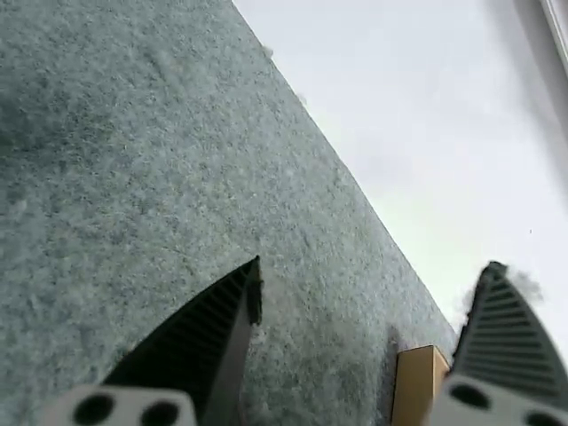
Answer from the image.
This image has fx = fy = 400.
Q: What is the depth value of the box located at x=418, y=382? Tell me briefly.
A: From where the picture was taken, the box located at x=418, y=382 is about 38.8 cm away.
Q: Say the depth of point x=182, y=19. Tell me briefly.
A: Measured from the camera, point x=182, y=19 is 33.3 cm away.
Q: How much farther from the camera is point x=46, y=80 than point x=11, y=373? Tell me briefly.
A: The depth of point x=46, y=80 exceeds that of point x=11, y=373 by 5.9 cm.
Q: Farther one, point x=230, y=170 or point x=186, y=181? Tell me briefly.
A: Given point x=230, y=170 and point x=186, y=181, the farther one from the lens is point x=230, y=170.
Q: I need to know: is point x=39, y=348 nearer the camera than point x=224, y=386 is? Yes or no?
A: No
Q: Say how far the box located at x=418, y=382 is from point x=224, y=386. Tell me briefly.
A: Measured in 3D, the distance from the box located at x=418, y=382 to point x=224, y=386 is 35.3 cm.
